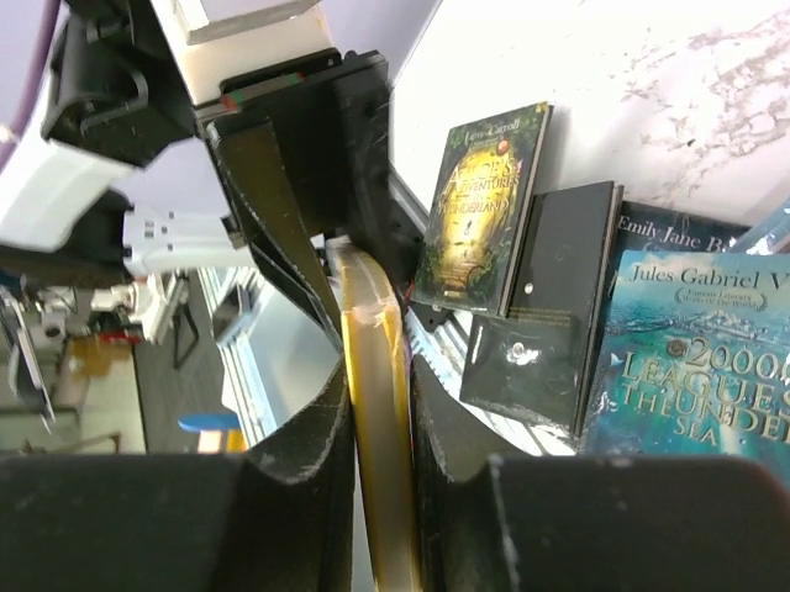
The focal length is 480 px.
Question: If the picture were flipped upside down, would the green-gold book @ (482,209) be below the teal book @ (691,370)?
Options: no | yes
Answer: yes

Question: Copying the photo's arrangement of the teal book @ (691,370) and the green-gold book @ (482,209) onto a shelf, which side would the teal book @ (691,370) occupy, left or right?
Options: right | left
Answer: right

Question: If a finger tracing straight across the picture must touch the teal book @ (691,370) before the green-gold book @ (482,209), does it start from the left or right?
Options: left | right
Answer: right

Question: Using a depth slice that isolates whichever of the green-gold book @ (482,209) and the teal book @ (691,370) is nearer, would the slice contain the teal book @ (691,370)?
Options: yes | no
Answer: yes

